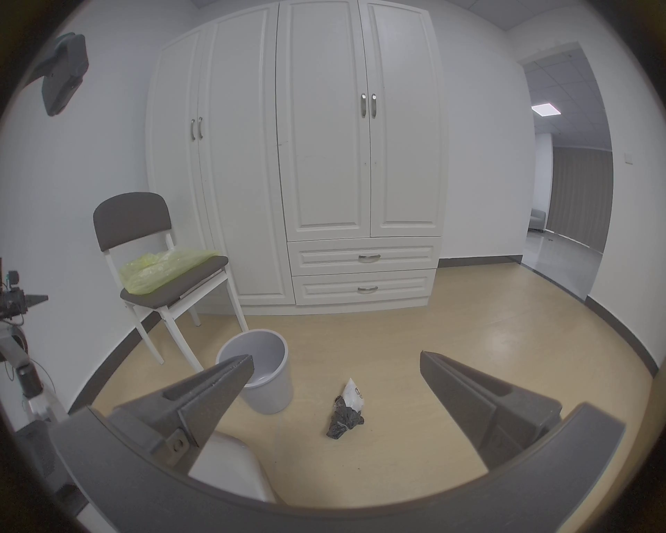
Of the spot at pixel x=420, y=182 and the spot at pixel x=431, y=301, the one farther from the camera is the spot at pixel x=431, y=301.
The camera is separated from the spot at pixel x=238, y=139 by 0.636 m.
The spot at pixel x=269, y=233 lies at a distance from the spot at pixel x=420, y=182 of about 0.756 m.
The real-world distance between the spot at pixel x=373, y=192 and the spot at pixel x=431, y=301 is approximately 0.801 m.
The spot at pixel x=373, y=192 appears at a camera distance of 0.763 m.
Measured in 3D, the distance from the spot at pixel x=238, y=139 to the spot at pixel x=409, y=165 is 0.777 m.
In the comparison between the spot at pixel x=348, y=120 and the spot at pixel x=269, y=233, the closer to the camera is the spot at pixel x=348, y=120.
As far as I can tell, the spot at pixel x=409, y=165 is 0.713 m from the camera.
